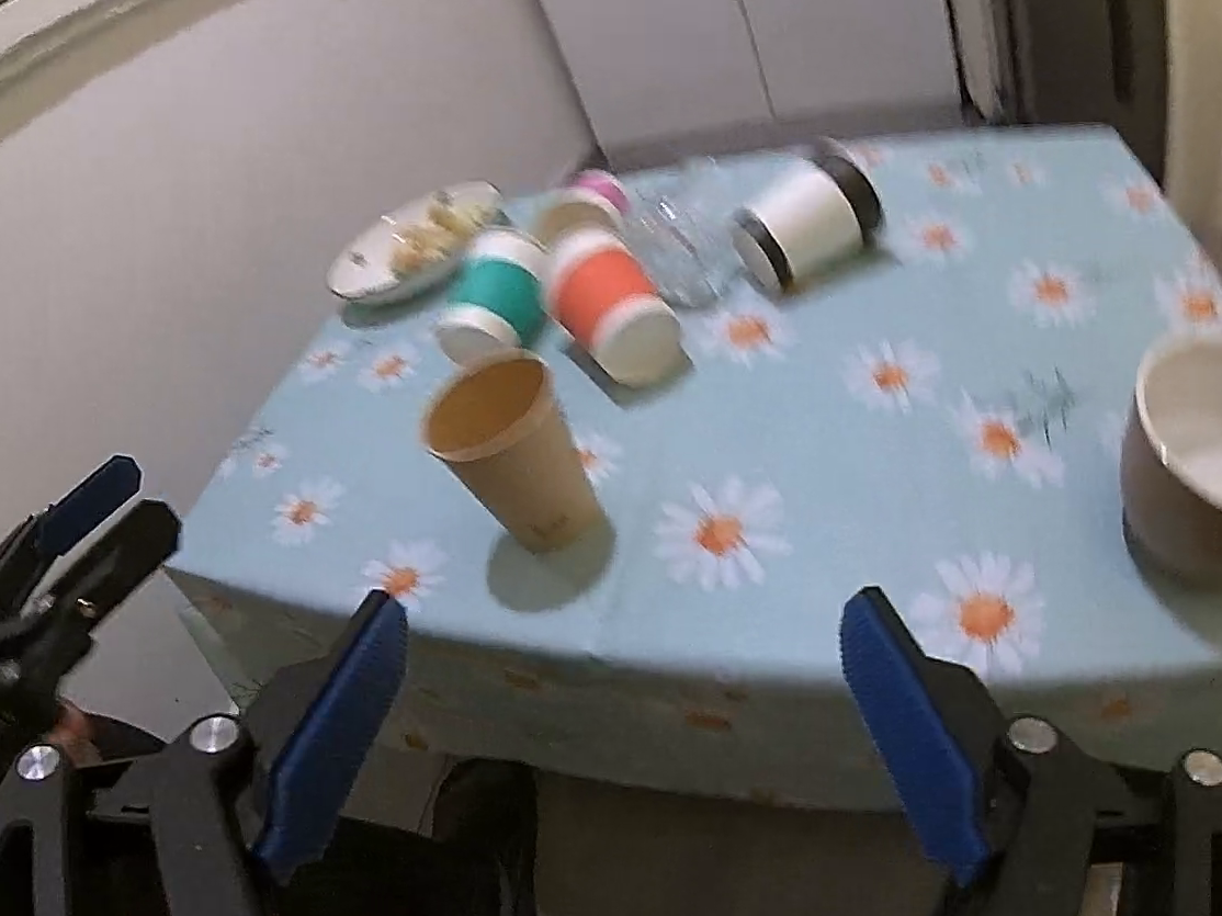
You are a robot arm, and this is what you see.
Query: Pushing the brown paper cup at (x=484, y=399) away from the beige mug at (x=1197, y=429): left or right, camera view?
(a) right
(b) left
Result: (b)
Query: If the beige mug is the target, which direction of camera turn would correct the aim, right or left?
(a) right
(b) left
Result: (a)
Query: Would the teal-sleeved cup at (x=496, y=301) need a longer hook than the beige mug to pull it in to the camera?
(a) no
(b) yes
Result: (b)
